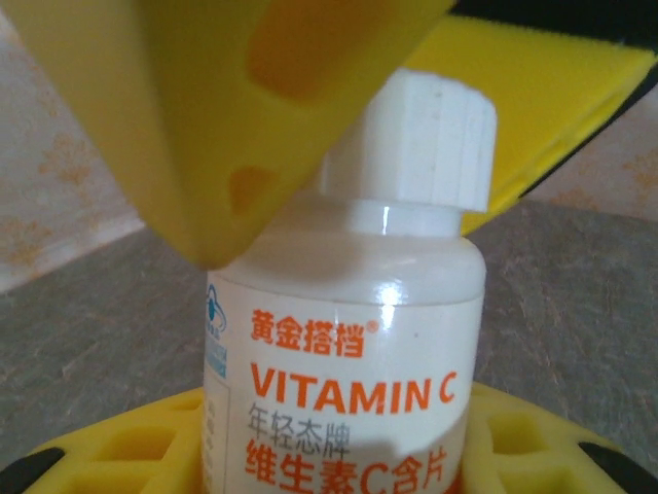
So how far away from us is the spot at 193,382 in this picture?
274 mm
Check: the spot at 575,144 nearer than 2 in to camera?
nope
